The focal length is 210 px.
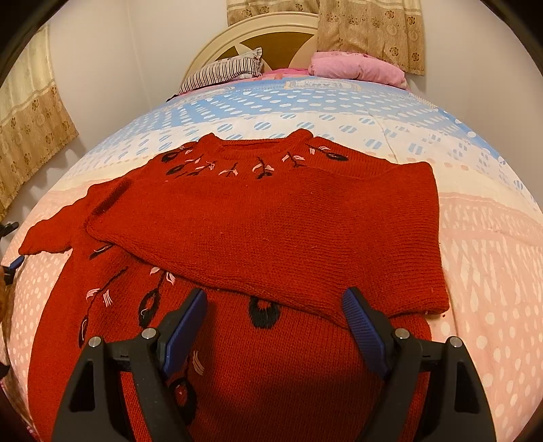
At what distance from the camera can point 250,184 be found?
0.178 m

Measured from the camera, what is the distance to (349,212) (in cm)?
13.8

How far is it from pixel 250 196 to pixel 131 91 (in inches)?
91.53

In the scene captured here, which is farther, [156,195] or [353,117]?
[353,117]

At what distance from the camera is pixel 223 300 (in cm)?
11.4

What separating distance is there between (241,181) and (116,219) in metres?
0.134

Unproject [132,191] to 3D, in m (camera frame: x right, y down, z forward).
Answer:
(-0.169, -0.051, 0.205)

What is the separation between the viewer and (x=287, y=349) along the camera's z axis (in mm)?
94

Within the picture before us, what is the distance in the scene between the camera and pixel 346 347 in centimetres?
8.9

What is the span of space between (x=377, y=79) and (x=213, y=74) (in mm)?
1074

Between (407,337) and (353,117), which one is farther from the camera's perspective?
(353,117)

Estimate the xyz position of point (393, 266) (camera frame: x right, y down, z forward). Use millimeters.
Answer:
(68, 19, 104)

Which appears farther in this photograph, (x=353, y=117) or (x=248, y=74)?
(x=248, y=74)

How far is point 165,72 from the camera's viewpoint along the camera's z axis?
1359 millimetres

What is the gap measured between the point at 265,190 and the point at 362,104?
1.459ft

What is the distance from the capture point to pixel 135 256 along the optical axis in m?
0.136

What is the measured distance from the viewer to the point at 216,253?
4.87 inches

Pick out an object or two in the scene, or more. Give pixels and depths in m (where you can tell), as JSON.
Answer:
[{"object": "pink pillow", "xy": [356, 64], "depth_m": 0.757}, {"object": "cream headboard", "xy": [271, 30]}, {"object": "striped pillow", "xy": [223, 69], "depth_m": 1.089}, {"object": "bed cover", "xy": [491, 272]}, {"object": "red knitted sweater", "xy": [271, 221], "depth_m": 0.139}]
